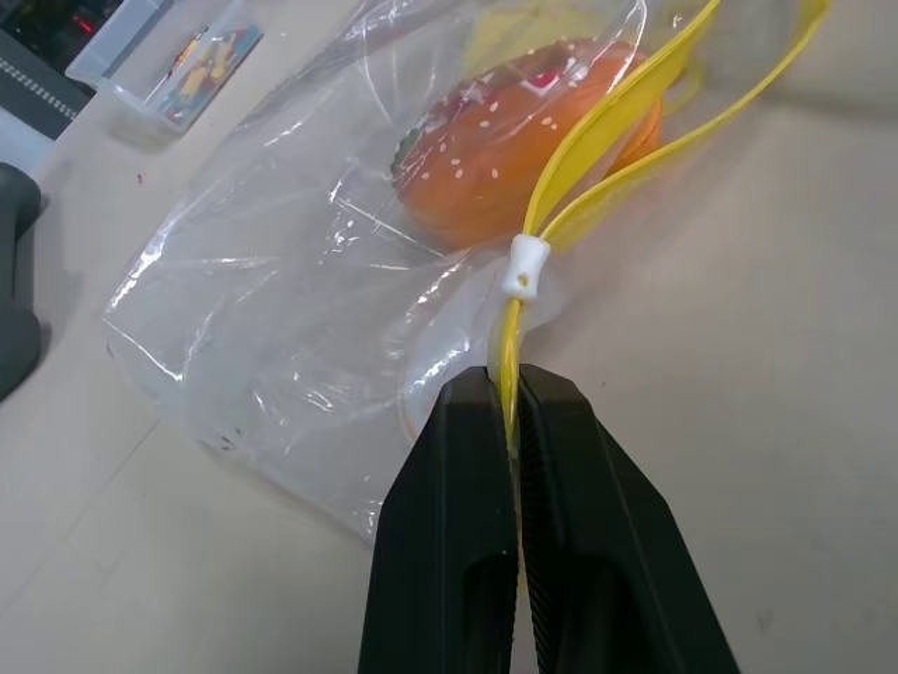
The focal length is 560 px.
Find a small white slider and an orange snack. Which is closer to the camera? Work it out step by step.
Small white slider: pixel (528, 256), depth ≈ 10.2 cm
Orange snack: pixel (469, 164), depth ≈ 14.1 cm
Compare the depths: 10.2 < 14.1
Closer to the camera: small white slider
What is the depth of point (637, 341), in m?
0.125
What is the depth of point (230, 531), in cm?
16.3
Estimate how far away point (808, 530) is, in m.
0.092
